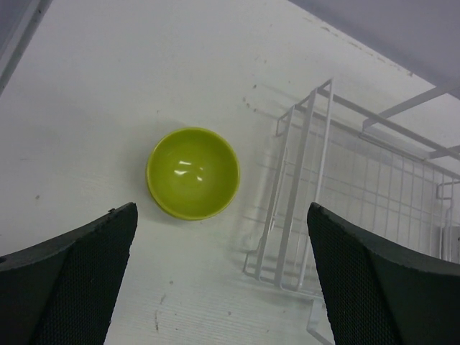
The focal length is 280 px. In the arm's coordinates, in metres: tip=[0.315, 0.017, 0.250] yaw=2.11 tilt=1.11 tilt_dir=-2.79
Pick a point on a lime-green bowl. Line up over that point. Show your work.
Lime-green bowl: pixel (192, 172)
Where the gripper would land: (162, 232)
Gap right in the image ≈ 0.030 m
Gap up in the image ≈ 0.080 m
Image right, in the arm's axes = (cos(yaw), sin(yaw)) = (cos(2.11), sin(2.11)) = (-0.513, 0.858)
Image up, in the arm's axes = (-sin(yaw), cos(yaw)) = (-0.858, -0.513)
Move = gap right × image right + gap up × image up = 0.030 × (-0.513, 0.858) + 0.080 × (-0.858, -0.513) = (-0.084, -0.015) m
New position = tip + move = (0.315, 0.017) + (-0.084, -0.015) = (0.231, 0.002) m
Length of the move = √((-0.084)² + (-0.015)²) = 0.085 m
Already lined up (within 0.02 m)? 0.085 ≥ 0.02, so no
